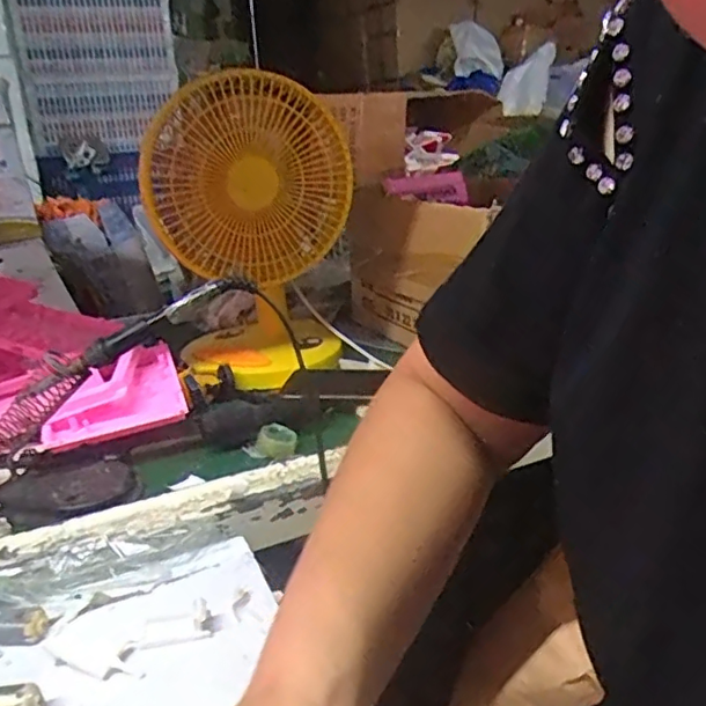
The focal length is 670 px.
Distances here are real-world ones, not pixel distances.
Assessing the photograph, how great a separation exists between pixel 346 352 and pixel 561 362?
1.750 ft

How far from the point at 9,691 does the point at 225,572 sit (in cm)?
14.2

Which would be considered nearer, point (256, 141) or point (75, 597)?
point (75, 597)

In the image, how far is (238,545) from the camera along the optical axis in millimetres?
472

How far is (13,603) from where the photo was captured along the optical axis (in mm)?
417

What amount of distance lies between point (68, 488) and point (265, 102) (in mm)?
417

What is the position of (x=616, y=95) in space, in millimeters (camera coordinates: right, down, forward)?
(100, -97, 253)

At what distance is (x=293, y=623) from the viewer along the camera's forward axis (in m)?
0.251

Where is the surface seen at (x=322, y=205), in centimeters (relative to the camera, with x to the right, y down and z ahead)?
(-3.4, -16.2, 73.3)

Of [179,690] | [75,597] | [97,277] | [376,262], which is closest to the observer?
[179,690]

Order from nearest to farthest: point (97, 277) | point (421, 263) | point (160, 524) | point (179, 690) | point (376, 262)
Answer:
point (179, 690)
point (160, 524)
point (421, 263)
point (376, 262)
point (97, 277)

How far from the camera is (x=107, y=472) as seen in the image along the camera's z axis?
0.562 m

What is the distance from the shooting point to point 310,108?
70.3 cm

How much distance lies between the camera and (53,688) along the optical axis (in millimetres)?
367

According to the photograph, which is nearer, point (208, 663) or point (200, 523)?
point (208, 663)

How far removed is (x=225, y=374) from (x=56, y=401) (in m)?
0.215

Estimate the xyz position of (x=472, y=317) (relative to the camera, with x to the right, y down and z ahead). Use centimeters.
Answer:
(5.8, -1.7, 32.1)

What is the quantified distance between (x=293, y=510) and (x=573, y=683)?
1.667ft

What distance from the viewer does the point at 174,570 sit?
0.452 metres

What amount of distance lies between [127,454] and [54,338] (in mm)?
299

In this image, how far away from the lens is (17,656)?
39.1cm

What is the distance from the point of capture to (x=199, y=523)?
0.487 metres

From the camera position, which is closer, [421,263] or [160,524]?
[160,524]
